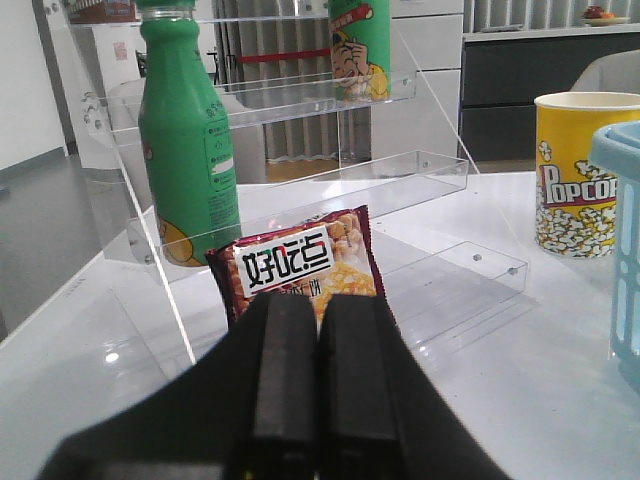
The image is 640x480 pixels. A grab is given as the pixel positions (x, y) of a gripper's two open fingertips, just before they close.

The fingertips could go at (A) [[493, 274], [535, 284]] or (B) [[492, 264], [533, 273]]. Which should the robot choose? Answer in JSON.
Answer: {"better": "A", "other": "misses"}

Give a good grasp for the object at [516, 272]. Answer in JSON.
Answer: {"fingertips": [[491, 275], [535, 285]]}

